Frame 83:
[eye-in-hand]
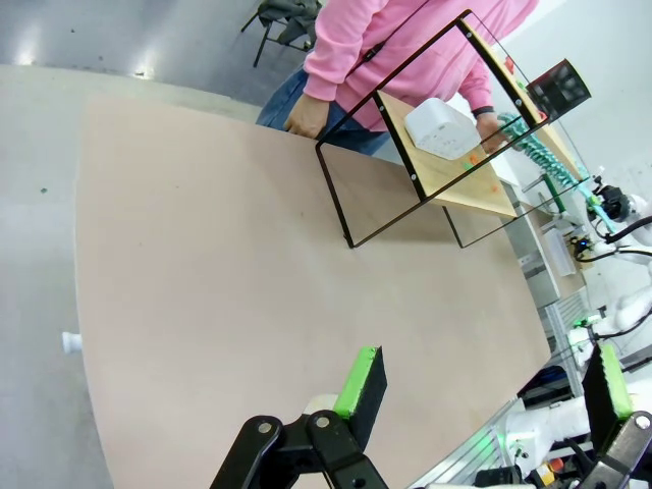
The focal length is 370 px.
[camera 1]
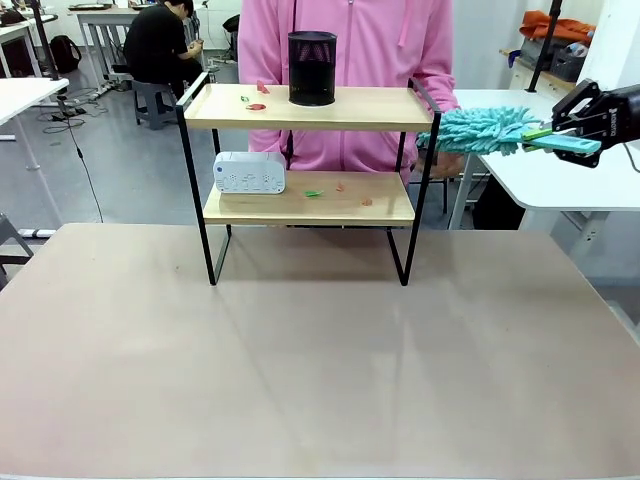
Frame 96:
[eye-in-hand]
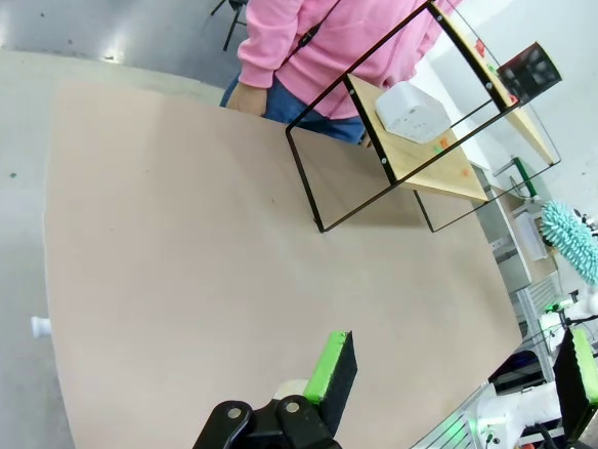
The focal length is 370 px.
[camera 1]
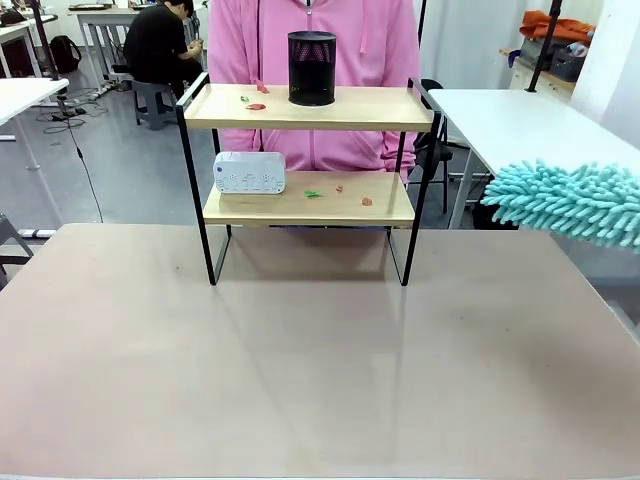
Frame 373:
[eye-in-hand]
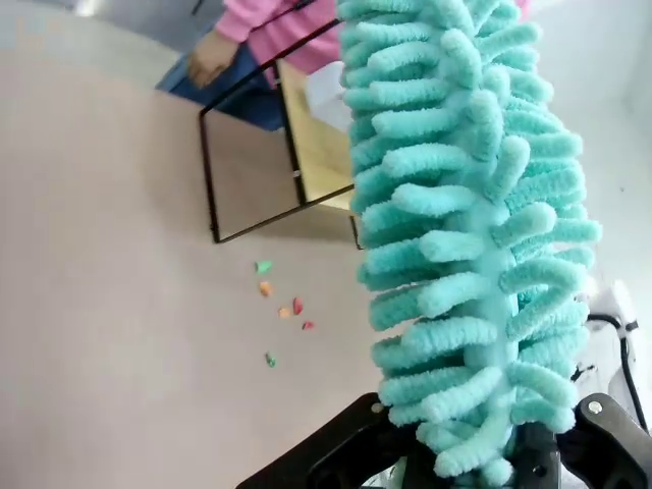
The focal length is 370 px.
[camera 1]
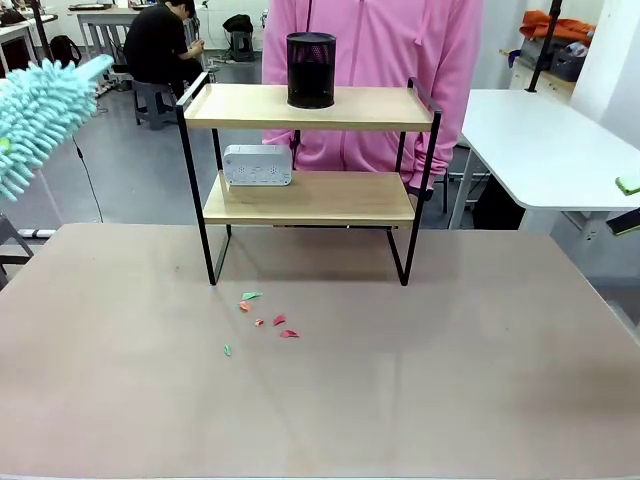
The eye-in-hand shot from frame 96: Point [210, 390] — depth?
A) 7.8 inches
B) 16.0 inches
B) 16.0 inches
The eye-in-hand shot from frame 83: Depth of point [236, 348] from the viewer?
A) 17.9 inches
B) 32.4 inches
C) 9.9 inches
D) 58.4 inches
A) 17.9 inches
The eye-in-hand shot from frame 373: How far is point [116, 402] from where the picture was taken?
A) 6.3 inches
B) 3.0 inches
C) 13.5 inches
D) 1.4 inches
C) 13.5 inches
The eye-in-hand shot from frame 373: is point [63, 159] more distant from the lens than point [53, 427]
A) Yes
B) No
A) Yes
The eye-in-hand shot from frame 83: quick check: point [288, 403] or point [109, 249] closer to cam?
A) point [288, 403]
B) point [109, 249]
B) point [109, 249]
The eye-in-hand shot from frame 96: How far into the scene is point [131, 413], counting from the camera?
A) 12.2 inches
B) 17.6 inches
A) 12.2 inches
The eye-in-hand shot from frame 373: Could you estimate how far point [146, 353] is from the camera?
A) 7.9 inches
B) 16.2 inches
B) 16.2 inches
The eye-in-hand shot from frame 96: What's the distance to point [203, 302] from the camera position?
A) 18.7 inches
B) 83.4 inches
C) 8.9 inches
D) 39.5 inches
A) 18.7 inches
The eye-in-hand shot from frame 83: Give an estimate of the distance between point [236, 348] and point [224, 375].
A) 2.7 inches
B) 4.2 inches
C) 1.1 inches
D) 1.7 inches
D) 1.7 inches
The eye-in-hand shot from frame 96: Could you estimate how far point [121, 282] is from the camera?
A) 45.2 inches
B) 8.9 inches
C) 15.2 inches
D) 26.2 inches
C) 15.2 inches
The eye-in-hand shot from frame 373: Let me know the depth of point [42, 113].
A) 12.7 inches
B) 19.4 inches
A) 12.7 inches
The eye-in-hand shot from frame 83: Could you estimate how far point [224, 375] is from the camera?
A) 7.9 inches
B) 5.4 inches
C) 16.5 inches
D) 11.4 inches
C) 16.5 inches
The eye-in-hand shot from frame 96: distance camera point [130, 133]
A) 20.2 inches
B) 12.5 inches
A) 20.2 inches
